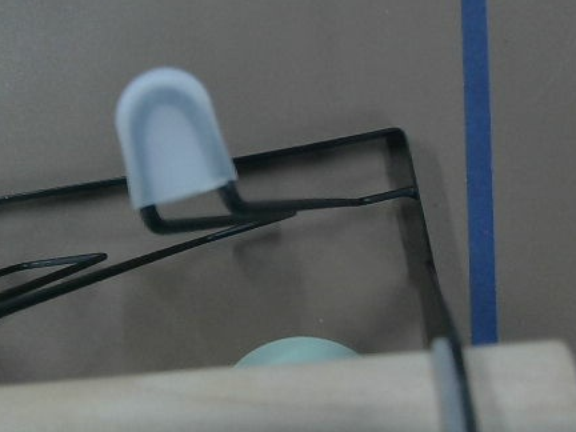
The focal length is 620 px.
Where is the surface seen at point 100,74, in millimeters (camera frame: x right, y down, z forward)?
(-88, -67, 289)

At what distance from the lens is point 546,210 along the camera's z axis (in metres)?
0.25

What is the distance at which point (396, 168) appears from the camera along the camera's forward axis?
263mm

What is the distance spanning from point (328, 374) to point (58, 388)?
43 mm

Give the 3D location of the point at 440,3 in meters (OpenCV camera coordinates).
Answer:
(0.064, -0.090, 0.261)

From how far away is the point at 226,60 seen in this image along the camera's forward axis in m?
0.28

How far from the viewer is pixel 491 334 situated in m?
0.26

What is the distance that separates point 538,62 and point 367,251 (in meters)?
0.10

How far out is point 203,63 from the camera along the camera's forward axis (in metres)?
0.28

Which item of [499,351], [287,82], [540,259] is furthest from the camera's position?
[287,82]

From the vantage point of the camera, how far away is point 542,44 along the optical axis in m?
0.25

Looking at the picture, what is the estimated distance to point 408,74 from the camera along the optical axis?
10.33 inches

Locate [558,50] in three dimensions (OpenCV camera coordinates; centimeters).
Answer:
(10.9, -6.7, 25.2)

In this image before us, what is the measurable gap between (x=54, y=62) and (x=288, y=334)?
17.0 cm

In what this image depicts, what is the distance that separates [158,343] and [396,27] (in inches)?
6.88

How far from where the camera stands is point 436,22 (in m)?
0.26

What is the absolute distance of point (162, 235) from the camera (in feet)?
0.92

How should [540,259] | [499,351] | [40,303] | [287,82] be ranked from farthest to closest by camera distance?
[40,303] → [287,82] → [540,259] → [499,351]

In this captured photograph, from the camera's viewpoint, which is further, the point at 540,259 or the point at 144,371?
the point at 144,371

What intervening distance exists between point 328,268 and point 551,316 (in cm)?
9.1

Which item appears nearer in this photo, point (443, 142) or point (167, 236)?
point (443, 142)

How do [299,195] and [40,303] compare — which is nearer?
[299,195]
